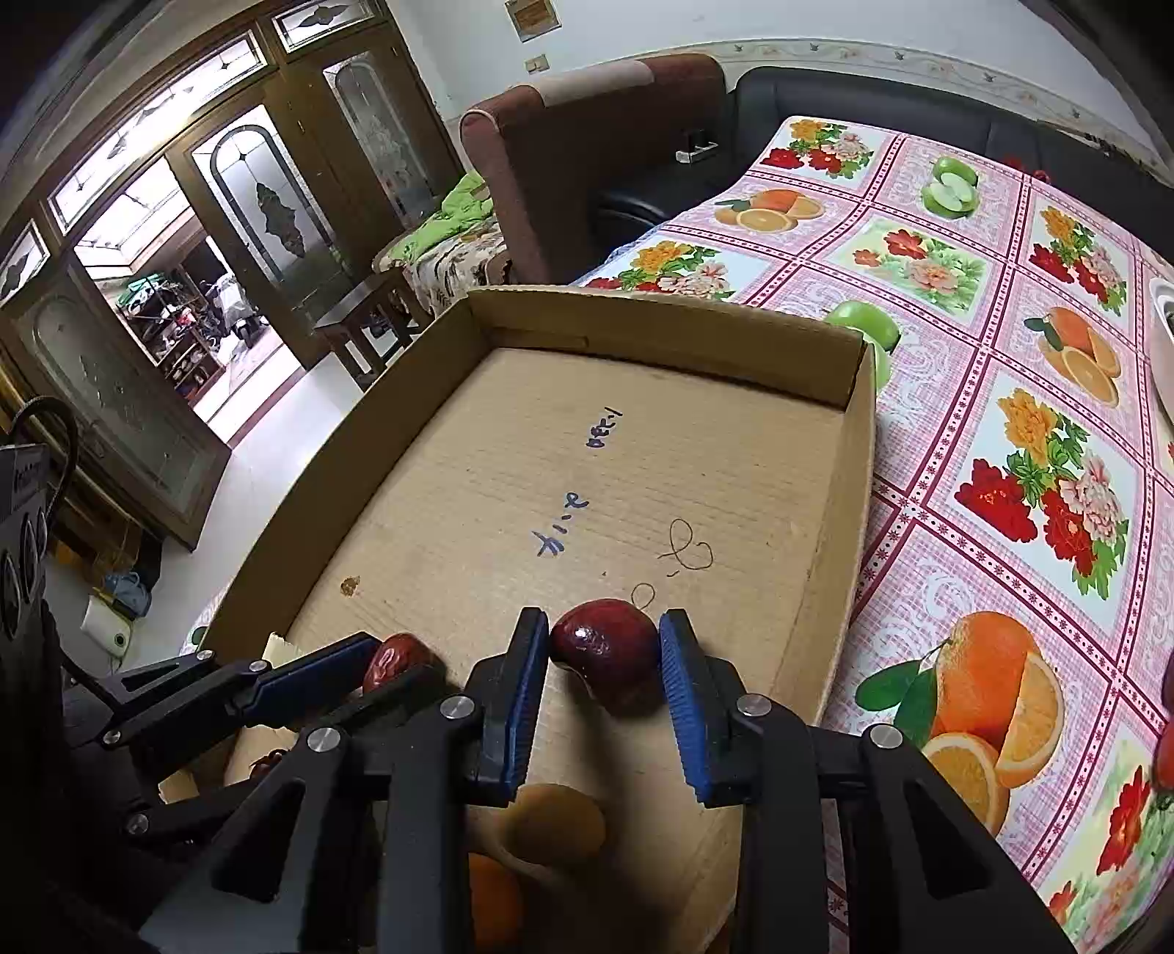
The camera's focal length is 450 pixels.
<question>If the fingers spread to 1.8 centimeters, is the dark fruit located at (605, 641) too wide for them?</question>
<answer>yep</answer>
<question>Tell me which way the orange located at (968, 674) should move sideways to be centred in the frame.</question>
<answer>left</answer>
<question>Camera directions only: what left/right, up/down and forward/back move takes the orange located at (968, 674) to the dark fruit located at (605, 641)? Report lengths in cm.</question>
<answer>12 to the left, 2 up and 1 forward</answer>
